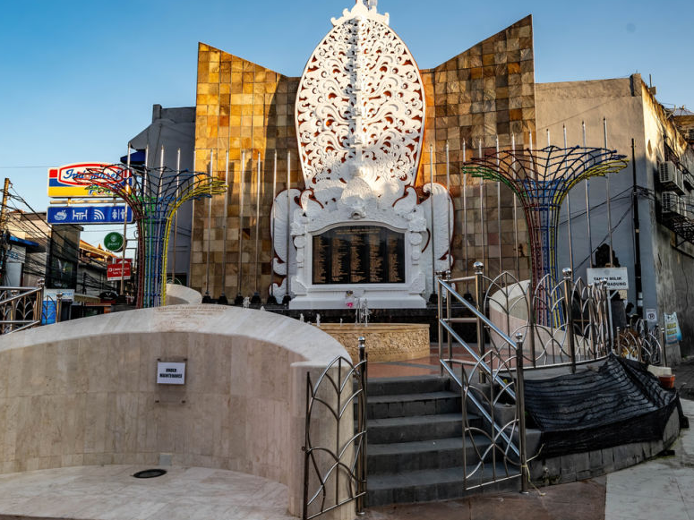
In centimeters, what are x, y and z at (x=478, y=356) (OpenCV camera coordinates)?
(141, 103, 568)

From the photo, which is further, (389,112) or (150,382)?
(389,112)

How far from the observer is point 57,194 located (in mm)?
21590

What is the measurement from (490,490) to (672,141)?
20.1 meters

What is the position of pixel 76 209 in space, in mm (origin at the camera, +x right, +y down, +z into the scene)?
(-10412, -1955, 21104)

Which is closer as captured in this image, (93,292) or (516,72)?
(516,72)

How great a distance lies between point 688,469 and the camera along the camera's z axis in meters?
5.53

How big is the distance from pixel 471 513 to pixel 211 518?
2.06m

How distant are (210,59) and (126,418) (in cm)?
1442

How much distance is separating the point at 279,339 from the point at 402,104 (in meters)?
11.6

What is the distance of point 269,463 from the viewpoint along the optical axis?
5310 mm

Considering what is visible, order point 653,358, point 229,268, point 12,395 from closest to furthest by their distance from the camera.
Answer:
point 12,395 → point 653,358 → point 229,268

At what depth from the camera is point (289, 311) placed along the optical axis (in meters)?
14.9

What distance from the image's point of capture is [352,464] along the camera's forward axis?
4.36 meters

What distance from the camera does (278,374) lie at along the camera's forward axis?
17.2 feet

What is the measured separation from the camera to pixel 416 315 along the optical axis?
14039 mm

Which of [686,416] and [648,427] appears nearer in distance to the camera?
[648,427]

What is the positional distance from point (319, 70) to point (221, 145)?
13.2 feet

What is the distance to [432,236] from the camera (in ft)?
50.9

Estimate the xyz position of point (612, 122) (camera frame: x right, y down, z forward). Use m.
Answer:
(8.30, -4.33, 16.38)

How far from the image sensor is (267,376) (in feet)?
17.6

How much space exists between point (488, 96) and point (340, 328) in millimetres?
10735

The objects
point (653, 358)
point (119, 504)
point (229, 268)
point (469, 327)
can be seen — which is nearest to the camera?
point (119, 504)
